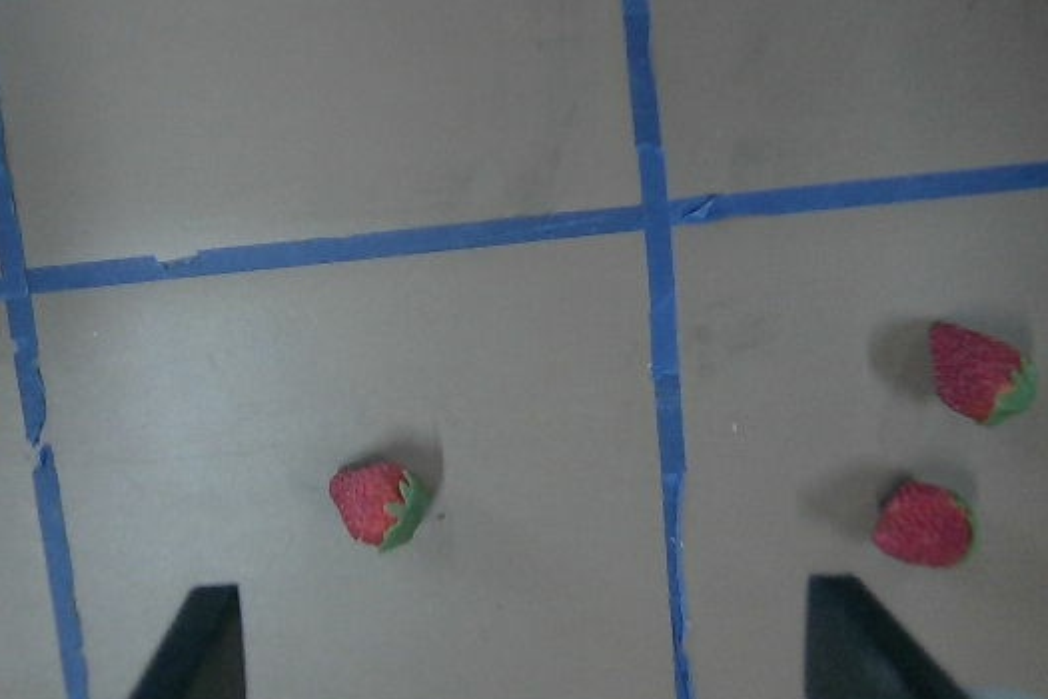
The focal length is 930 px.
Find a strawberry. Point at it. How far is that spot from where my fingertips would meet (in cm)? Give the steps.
Where the fingertips would meet: at (518, 602), depth ≈ 16.0 cm
Strawberry: at (985, 376), depth ≈ 32.9 cm
Ahead = object depth - fingertip depth = 32.9 - 16.0 = 16.9 cm
Right of the fingertips ≈ 17.9 cm
Down from the fingertips ≈ -1.9 cm
Total distance = √(ahead² + right² + down²) = √(16.9² + 17.9² + (-1.9)²) = 24.7 cm
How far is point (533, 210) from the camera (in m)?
0.349
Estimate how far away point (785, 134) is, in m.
0.347
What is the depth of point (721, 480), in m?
0.363
